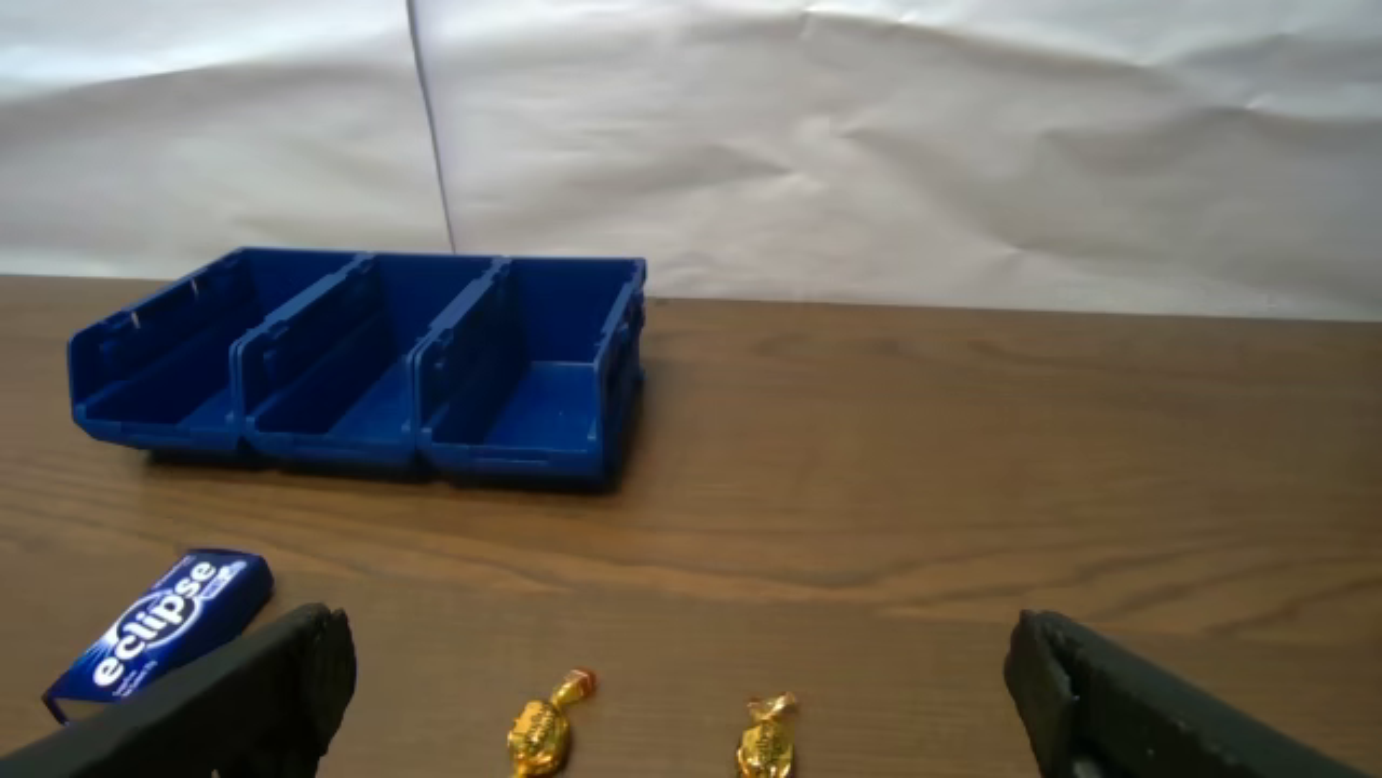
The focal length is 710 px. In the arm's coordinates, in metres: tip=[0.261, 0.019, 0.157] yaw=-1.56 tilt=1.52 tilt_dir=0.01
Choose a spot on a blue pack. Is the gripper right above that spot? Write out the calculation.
Blue pack: pixel (204, 601)
Where the gripper would land: below the picture
Error right in the picture ≈ -0.202 m
Error up in the picture ≈ 0.130 m
Picture right, in the arm's axes = (cos(yaw), sin(yaw)) = (cos(-1.56), sin(-1.56)) = (0.011, -1.000)
Picture up, in the arm's axes = (-sin(yaw), cos(yaw)) = (1.000, 0.011)
Move = error right × picture right + error up × picture up = -0.202 × (0.011, -1.000) + 0.130 × (1.000, 0.011) = (0.128, 0.203) m
Target = tip + move = (0.261, 0.019) + (0.128, 0.203) = (0.389, 0.222) m
Length of the move = √(0.128² + 0.203²) = 0.240 m
Lined up (within 0.02 m)? 0.240 ≥ 0.02, so no
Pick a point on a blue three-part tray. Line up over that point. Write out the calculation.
Blue three-part tray: pixel (353, 359)
Where the gripper would land: below the picture
Error right in the picture ≈ -0.221 m
Error up in the picture ≈ 0.325 m
Picture right, in the arm's axes = (cos(yaw), sin(yaw)) = (cos(-1.56), sin(-1.56)) = (0.011, -1.000)
Picture up, in the arm's axes = (-sin(yaw), cos(yaw)) = (1.000, 0.011)
Move = error right × picture right + error up × picture up = -0.221 × (0.011, -1.000) + 0.325 × (1.000, 0.011) = (0.323, 0.225) m
Target = tip + move = (0.261, 0.019) + (0.323, 0.225) = (0.584, 0.244) m
Length of the move = √(0.323² + 0.225²) = 0.394 m
Lined up before moving (within 0.02 m)? 0.394 ≥ 0.02, so no
